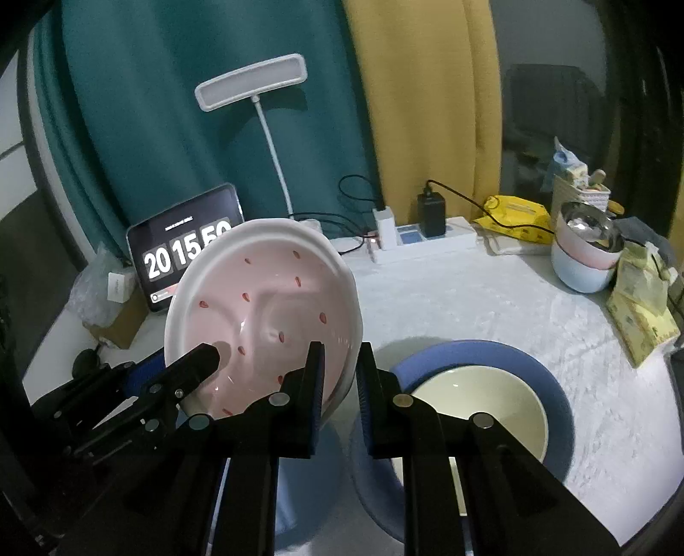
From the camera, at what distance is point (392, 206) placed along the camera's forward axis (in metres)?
0.44

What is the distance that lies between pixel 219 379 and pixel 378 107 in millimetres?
388

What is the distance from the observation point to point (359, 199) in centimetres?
46.2

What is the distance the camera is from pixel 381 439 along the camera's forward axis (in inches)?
2.60

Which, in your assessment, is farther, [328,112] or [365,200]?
[365,200]

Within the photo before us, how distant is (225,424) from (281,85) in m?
0.38

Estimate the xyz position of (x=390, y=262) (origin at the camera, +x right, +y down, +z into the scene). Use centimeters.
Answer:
(8.6, -2.7, 42.9)

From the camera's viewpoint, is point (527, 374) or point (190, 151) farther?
point (190, 151)

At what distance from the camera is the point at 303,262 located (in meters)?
0.15

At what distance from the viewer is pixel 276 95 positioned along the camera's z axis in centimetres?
32.2

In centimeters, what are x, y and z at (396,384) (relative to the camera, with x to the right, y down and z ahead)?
(2.1, 3.8, 8.8)

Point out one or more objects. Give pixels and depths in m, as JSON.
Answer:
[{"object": "power strip", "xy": [423, 244], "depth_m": 0.415}, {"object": "blue plate", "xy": [552, 385], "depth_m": 0.138}, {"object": "cream bowl", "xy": [483, 402], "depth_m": 0.169}]

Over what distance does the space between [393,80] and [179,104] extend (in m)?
0.37

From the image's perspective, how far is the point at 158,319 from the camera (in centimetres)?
42.4

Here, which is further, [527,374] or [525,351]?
[525,351]

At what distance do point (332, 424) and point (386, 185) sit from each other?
0.36m

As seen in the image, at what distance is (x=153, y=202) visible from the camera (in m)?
0.44

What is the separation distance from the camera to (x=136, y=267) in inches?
15.75
